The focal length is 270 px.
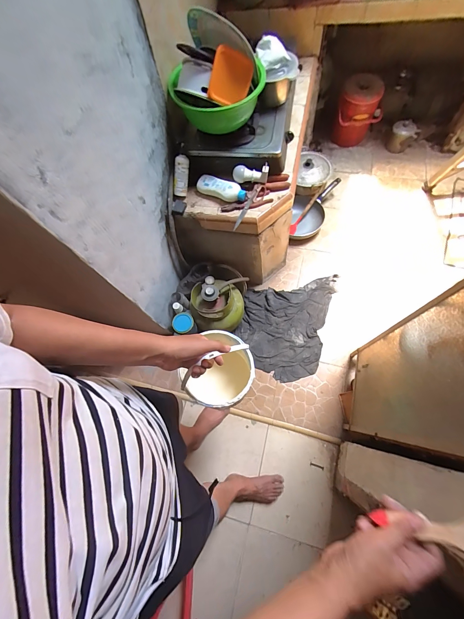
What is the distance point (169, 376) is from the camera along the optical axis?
1.357 meters

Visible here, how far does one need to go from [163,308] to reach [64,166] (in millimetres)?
685

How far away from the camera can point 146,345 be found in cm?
45.2

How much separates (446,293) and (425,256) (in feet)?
3.561

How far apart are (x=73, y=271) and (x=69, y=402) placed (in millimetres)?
503

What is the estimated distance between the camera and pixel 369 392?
38.28 inches

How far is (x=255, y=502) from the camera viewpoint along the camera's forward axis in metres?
1.134

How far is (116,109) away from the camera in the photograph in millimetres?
721

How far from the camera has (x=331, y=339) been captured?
133.3 centimetres

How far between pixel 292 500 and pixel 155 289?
1.028 meters

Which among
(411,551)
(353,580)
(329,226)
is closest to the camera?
(353,580)

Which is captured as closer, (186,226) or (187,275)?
(186,226)

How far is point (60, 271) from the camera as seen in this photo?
68.2cm

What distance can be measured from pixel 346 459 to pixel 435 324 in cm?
67.7

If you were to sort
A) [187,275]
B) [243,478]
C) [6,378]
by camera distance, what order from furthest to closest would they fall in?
1. [187,275]
2. [243,478]
3. [6,378]

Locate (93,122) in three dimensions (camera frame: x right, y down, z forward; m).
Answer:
(-0.342, -0.463, 0.675)

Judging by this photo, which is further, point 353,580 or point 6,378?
point 353,580

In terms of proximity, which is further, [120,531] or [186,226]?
[186,226]

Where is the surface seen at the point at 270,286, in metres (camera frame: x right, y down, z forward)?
(0.208, -0.126, 1.468)

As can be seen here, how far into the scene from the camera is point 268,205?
1.036 meters

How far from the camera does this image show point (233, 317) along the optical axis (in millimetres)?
1238

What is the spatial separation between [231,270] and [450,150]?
1.719 m

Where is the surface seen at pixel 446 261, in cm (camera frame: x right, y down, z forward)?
(114.2, -25.3, 145.0)
